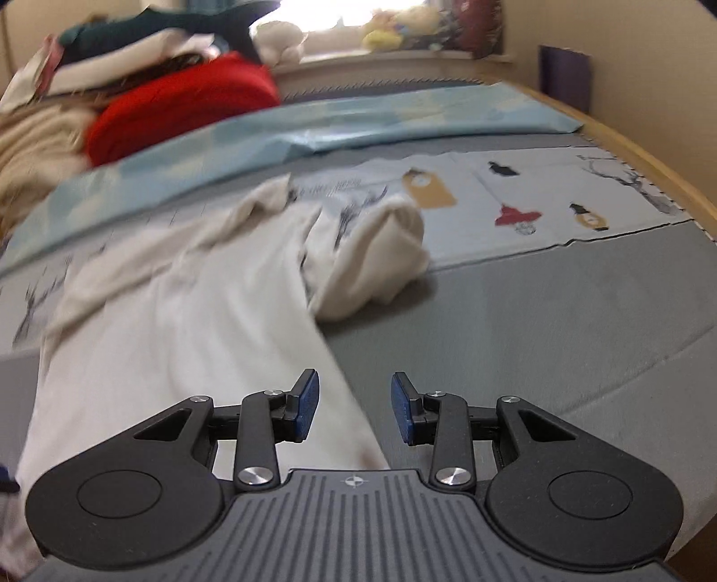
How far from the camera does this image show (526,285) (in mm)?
327

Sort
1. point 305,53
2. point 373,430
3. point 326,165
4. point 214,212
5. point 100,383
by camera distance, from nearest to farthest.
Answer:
1. point 373,430
2. point 100,383
3. point 214,212
4. point 326,165
5. point 305,53

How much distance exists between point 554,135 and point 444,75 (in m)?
0.695

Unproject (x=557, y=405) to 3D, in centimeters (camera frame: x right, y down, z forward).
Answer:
(16.5, 8.5, 22.9)

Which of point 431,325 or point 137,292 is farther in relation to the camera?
point 137,292

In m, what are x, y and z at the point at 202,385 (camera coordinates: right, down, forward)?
(-0.140, 0.077, 0.280)

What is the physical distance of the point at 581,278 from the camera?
32.3cm

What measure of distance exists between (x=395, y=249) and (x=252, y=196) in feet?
0.843

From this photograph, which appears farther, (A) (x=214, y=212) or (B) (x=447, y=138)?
(B) (x=447, y=138)

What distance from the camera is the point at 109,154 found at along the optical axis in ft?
2.205

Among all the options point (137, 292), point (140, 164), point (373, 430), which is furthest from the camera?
point (140, 164)

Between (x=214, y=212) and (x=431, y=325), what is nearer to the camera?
(x=431, y=325)

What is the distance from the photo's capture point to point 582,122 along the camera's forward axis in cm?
63.2

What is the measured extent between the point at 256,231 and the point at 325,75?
3.202 feet

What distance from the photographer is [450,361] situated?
277 mm

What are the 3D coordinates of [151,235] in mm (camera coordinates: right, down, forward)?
(-320, -104, 450)

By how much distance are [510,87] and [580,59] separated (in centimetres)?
42.9

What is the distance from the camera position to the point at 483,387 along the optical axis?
0.254 m

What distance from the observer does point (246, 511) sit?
4.7cm

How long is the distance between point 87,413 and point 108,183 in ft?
2.352

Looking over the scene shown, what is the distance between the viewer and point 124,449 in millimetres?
56

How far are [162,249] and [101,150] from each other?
0.571m

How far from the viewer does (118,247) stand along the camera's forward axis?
1.463 feet
